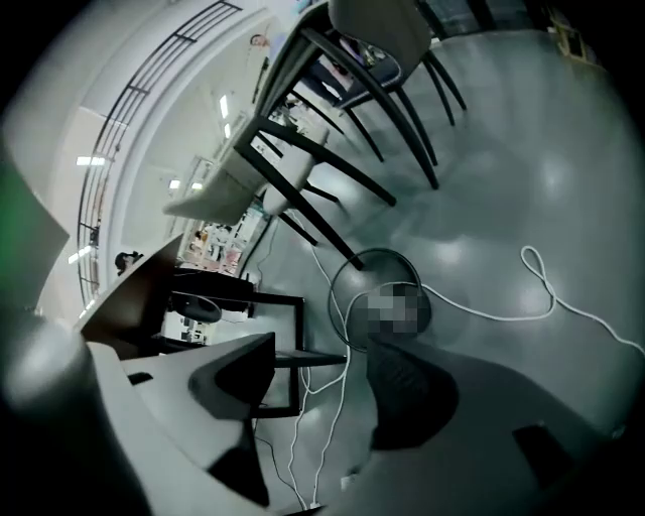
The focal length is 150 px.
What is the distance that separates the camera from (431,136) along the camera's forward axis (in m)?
0.562

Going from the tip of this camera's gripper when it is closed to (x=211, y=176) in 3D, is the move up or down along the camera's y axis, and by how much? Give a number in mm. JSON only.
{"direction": "up", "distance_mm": 262}

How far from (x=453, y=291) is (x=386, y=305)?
0.236 meters

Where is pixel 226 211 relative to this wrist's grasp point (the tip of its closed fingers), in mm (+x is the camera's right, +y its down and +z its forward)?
(-269, -199, 280)

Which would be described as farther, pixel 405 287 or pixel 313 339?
pixel 313 339

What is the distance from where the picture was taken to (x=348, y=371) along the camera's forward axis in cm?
54.2

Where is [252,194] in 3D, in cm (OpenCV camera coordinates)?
(-18.2, -17.8, 36.2)

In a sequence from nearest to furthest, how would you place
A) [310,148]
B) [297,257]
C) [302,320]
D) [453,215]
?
[310,148]
[453,215]
[302,320]
[297,257]

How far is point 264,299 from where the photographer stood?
29.26 inches

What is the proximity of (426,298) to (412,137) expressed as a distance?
1.775 feet

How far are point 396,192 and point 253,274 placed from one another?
1.872 meters

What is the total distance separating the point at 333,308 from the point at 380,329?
0.861 ft

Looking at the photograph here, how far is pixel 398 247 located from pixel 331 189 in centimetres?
76.8

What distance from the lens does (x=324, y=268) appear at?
2.883 ft

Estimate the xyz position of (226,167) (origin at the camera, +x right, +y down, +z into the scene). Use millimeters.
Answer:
(-229, -225, 297)

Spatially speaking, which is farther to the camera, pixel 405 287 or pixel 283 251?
pixel 283 251

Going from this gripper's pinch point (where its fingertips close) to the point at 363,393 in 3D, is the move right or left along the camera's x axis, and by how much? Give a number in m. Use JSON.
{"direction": "right", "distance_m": 0.164}

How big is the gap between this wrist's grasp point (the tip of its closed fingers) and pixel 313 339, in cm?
73.1

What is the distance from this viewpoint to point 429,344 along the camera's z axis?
382 millimetres

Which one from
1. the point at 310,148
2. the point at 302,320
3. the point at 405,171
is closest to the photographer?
the point at 310,148

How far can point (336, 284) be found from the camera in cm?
76.4

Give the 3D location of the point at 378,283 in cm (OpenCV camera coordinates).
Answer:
(23.1, 9.1, 59.9)

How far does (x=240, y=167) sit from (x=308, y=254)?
0.771 meters

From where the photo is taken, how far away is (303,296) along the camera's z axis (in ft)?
3.066

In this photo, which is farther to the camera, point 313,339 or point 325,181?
point 325,181

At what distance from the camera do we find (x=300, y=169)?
42.9cm

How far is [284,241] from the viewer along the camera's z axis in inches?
57.95
